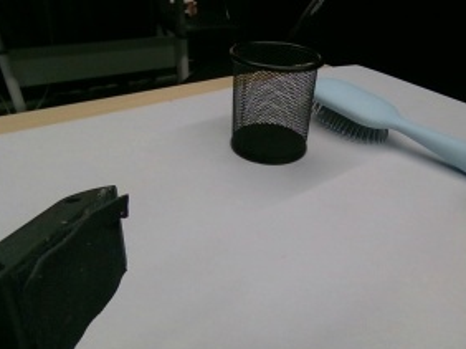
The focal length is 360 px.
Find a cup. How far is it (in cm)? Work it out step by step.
Pixel: (283, 121)
Edges: (275, 42), (275, 162)
Size in the image = 162 − 42 = 120 px
Actual size ≈ 12.3 cm
Depth = focal length × actual size ÷ size in the image = 360 × 12.3 ÷ 120 = 36.9 cm
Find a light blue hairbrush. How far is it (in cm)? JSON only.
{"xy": [356, 113], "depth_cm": 40.4}
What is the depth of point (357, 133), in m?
0.445
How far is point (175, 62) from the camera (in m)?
1.735
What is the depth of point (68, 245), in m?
0.070
